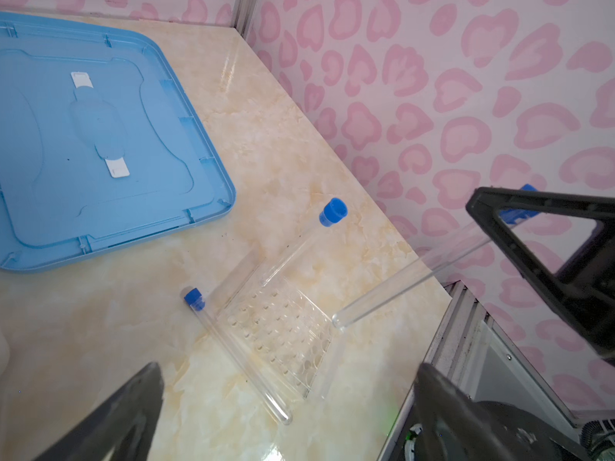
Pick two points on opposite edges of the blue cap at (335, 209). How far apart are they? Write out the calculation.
Real size ~ 2.3 cm
Edges: (322, 224), (343, 202)
Size in pixels = sqrt((343 - 322)**2 + (224 - 202)**2) = 30 px
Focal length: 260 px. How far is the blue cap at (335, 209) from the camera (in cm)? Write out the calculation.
Distance from the camera = focal length * real size / size in pixels = 260 * 2.3 / 30 = 19.9 cm
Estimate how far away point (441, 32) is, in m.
0.400
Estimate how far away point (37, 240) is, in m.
0.239
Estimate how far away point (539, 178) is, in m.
0.383
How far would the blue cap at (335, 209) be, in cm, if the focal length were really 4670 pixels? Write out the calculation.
Distance from the camera = focal length * real size / size in pixels = 4670 * 2.3 / 30 = 358.0 cm
